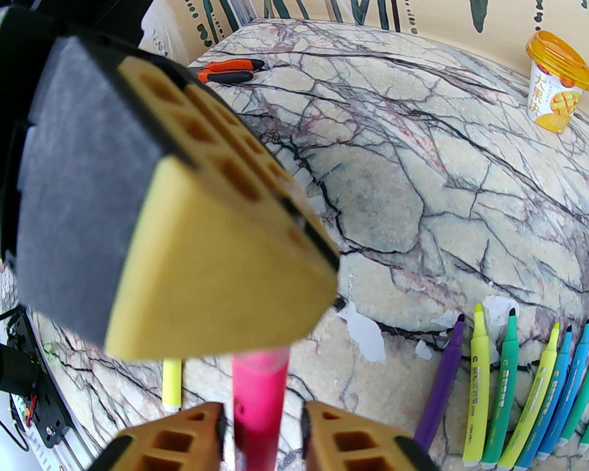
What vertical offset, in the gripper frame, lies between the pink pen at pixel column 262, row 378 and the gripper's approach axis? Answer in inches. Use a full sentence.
From the hand camera's perspective, the pink pen is offset from the gripper centerline by 0.6 in up.
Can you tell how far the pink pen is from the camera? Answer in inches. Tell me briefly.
The depth of the pink pen is 3.1 in.
